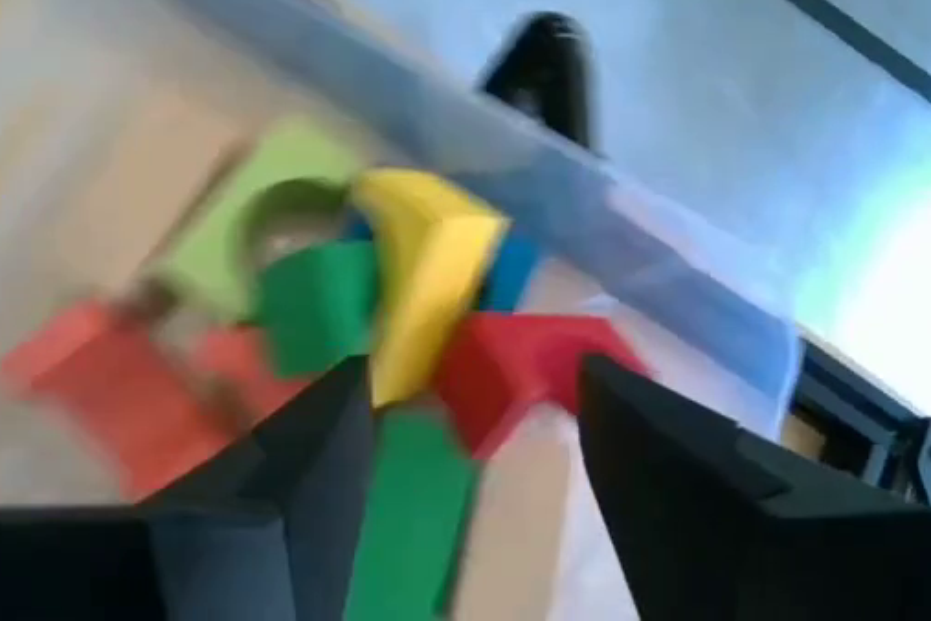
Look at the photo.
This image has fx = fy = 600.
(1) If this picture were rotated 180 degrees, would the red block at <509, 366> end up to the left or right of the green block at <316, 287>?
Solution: left
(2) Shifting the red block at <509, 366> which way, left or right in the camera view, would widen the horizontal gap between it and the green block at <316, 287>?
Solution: right
